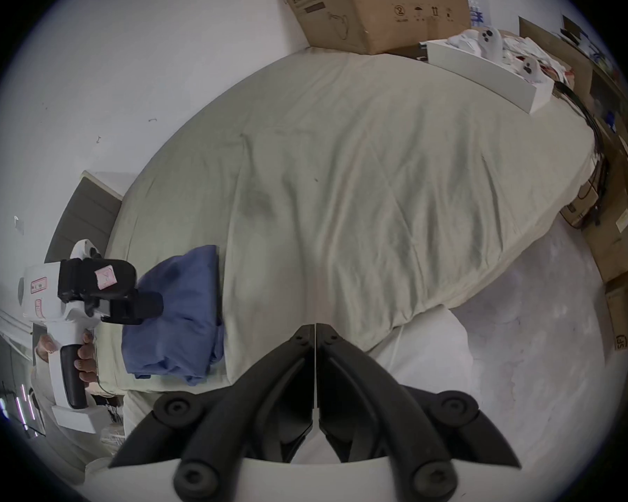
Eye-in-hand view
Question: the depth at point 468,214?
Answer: 15.5 cm

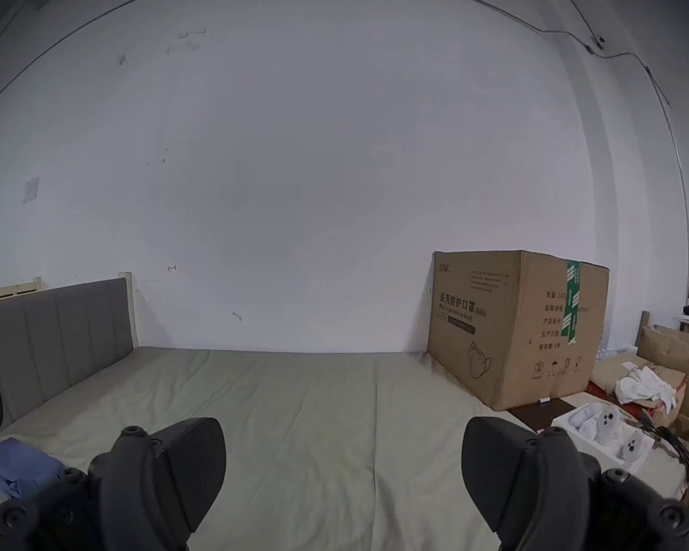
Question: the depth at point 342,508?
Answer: 33.7 cm

